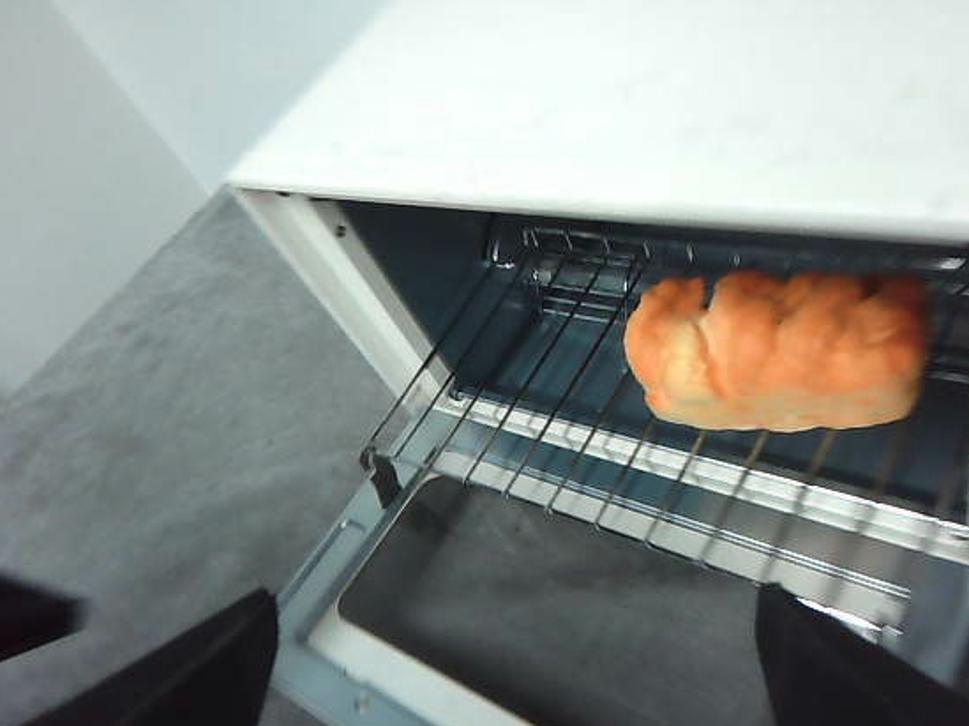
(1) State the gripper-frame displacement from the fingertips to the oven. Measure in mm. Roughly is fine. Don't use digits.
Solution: right fifty millimetres / up seventy-four millimetres / forward one hundred thirty-eight millimetres
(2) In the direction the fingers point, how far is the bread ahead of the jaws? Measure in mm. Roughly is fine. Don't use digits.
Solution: one hundred fifty-eight millimetres
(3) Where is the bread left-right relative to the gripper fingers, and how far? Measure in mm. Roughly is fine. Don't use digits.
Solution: right ninety millimetres
